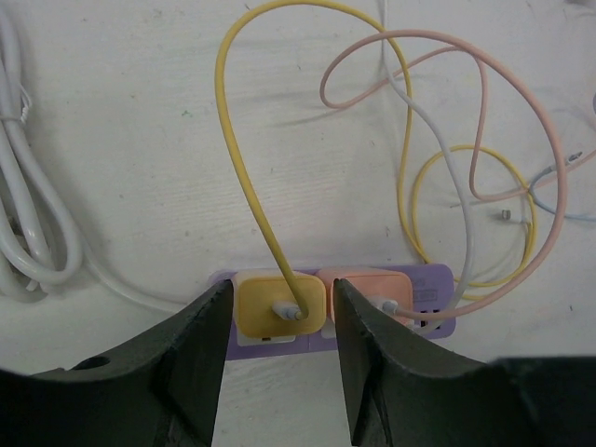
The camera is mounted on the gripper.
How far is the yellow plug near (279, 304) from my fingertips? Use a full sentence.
The distance separating the yellow plug near (279, 304) from the fingertips is 16 mm.

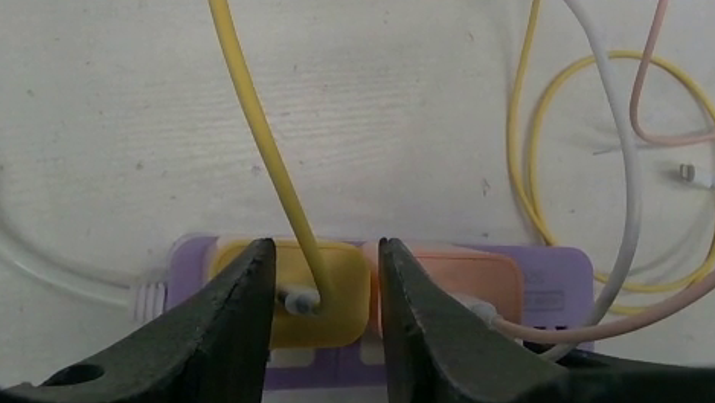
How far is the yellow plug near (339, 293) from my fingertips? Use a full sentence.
The distance separating the yellow plug near (339, 293) from the fingertips is 15 mm.

